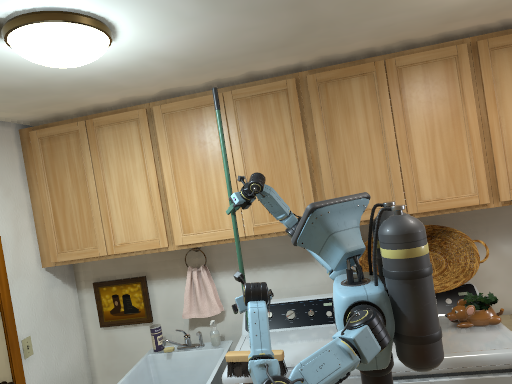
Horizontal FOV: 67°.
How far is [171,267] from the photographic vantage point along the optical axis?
8.920ft

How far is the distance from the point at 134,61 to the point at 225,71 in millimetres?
532

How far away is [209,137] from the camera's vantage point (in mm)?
2305

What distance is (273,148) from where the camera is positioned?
7.369 ft

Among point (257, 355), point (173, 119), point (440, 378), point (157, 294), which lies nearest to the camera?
point (257, 355)

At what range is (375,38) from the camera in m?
1.960

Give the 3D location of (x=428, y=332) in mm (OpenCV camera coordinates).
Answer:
(516, 421, 1164)

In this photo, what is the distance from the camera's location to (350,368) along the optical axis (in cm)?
100.7

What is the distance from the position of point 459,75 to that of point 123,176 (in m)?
2.000

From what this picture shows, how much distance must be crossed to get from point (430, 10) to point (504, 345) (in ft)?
4.983

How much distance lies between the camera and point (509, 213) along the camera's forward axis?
2348 mm

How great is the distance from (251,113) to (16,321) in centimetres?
183.8

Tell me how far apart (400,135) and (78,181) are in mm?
1955

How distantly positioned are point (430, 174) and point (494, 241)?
0.691 metres

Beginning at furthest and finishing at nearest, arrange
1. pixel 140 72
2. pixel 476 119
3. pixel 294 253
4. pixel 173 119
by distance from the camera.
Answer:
pixel 294 253
pixel 173 119
pixel 476 119
pixel 140 72

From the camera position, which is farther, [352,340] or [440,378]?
[440,378]

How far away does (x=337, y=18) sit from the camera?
1.625m

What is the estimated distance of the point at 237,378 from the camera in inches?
73.66

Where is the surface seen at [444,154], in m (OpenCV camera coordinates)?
(1.017, -0.202, 2.096)

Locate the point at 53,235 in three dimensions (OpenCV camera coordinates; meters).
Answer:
(-1.300, 0.279, 2.495)

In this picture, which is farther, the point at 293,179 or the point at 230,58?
the point at 293,179

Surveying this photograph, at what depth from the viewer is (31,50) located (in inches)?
50.16

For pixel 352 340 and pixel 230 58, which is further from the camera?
pixel 230 58
